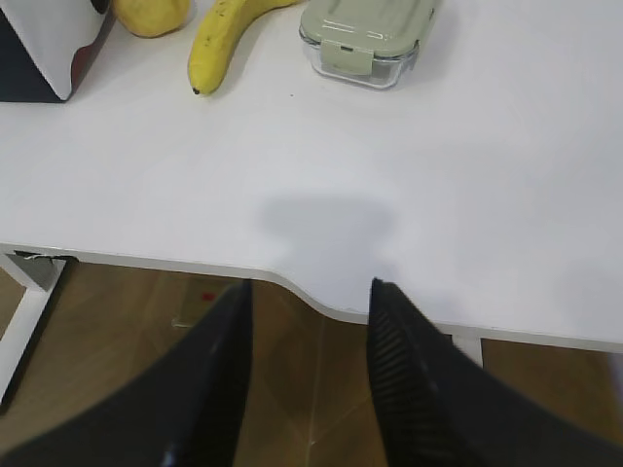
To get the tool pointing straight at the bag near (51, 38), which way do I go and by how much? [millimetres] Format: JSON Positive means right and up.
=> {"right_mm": -206, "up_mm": 43}
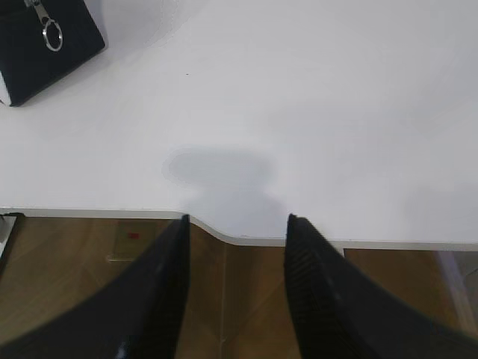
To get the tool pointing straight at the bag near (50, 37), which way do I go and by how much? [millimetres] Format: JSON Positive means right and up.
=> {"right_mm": -182, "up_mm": 37}
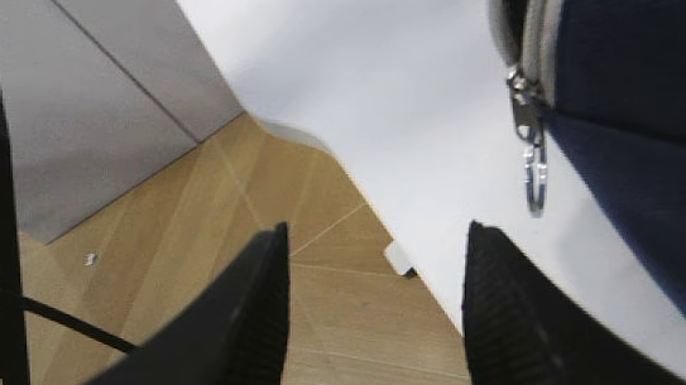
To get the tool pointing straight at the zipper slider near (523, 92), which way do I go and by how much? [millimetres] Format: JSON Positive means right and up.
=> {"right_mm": 40, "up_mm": 17}
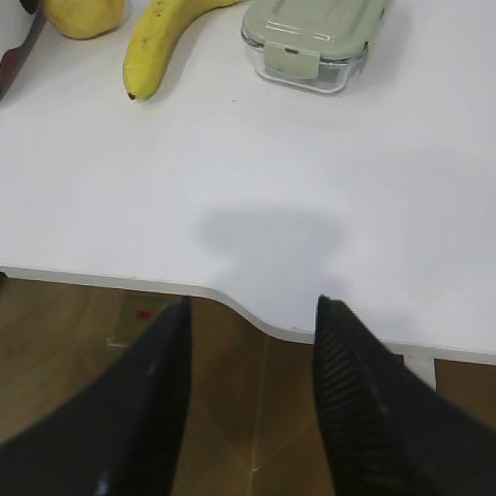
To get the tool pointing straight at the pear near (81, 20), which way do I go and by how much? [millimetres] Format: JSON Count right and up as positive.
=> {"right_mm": -145, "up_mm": 55}
